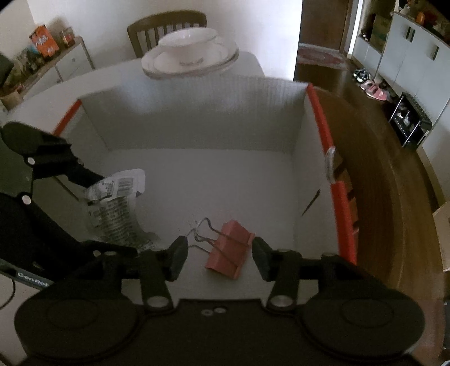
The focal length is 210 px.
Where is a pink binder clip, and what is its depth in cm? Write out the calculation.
Location: (227, 258)
Edge pixels: (210, 269), (230, 221)
Size in pixels = √((230 − 210)² + (269 − 221)²) = 52 px
Physical size ≈ 4.9 cm
Distance = focal length × physical size / size in pixels = 210 × 4.9 / 52 = 19.8 cm
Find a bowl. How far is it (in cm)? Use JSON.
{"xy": [186, 45], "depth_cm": 29.4}
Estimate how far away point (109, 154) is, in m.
0.288
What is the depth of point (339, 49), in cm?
206.2
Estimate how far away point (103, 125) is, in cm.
24.5
